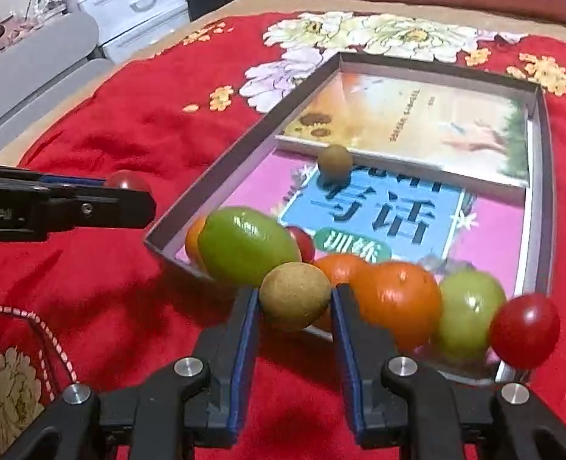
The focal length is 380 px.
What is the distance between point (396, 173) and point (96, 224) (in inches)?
8.09

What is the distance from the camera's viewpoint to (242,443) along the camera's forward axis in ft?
0.537

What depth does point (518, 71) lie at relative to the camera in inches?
13.03

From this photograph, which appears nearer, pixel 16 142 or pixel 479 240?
pixel 479 240

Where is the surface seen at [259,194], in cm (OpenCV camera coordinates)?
(-1.7, -2.6, 27.7)

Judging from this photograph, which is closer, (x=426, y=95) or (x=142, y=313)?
(x=142, y=313)

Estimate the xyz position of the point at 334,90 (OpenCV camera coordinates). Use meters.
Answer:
(0.052, -0.140, 0.354)

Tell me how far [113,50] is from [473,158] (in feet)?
4.503

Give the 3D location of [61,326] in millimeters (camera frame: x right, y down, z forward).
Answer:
(-156, 71, 224)

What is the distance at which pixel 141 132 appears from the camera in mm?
372

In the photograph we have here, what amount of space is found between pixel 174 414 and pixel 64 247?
264 mm

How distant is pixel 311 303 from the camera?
11.9 cm

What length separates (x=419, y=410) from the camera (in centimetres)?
6.6

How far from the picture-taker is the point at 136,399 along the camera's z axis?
2.92 inches

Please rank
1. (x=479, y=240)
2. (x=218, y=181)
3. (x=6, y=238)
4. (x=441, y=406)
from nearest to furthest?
(x=441, y=406) → (x=6, y=238) → (x=479, y=240) → (x=218, y=181)

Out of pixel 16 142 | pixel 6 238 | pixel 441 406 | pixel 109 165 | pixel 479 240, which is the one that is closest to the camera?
pixel 441 406

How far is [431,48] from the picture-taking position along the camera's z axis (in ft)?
1.299

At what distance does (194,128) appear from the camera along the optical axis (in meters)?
0.349

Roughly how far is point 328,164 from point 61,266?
22.5 centimetres

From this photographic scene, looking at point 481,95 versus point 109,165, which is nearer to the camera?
point 481,95

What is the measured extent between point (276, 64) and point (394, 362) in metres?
0.416

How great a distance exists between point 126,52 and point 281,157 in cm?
127.2

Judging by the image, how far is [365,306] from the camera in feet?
0.477
